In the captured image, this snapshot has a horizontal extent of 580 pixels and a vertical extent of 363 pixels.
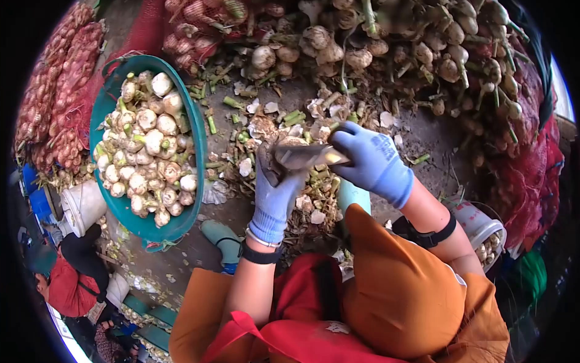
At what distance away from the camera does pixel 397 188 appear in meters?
0.234

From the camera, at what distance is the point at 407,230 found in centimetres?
28.2

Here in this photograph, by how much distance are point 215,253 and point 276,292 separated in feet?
1.263

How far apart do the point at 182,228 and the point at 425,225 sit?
0.525 m

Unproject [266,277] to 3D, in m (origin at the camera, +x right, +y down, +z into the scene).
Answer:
(-0.041, 0.161, 0.284)

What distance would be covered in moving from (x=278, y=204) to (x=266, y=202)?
16mm

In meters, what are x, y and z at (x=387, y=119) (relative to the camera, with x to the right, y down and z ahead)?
(0.261, -0.167, 0.436)

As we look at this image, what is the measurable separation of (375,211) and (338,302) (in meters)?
0.329

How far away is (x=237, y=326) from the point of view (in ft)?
0.575

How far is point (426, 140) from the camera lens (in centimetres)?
44.9

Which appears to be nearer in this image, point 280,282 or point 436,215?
point 436,215

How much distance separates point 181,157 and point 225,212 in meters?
0.244

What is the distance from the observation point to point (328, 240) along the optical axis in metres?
0.497

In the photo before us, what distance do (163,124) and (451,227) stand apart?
0.589 metres

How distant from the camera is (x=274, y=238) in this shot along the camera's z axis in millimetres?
270

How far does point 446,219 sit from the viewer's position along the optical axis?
22.0 centimetres

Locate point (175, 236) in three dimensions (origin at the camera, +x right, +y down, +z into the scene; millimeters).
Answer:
(-312, 146, 426)

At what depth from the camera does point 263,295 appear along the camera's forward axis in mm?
277

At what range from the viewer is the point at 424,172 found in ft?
1.563
